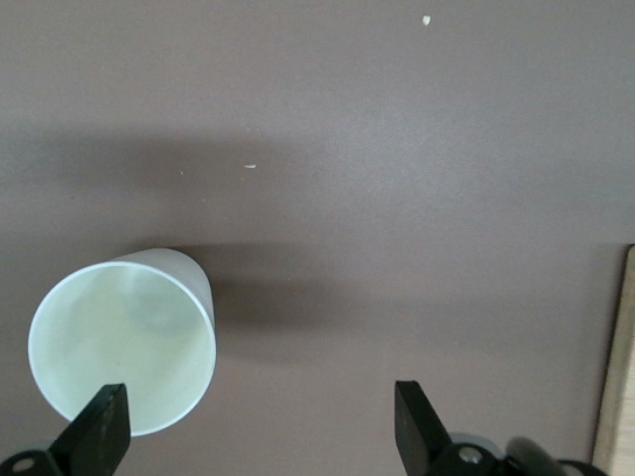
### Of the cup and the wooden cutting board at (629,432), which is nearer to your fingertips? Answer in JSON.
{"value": "cup"}

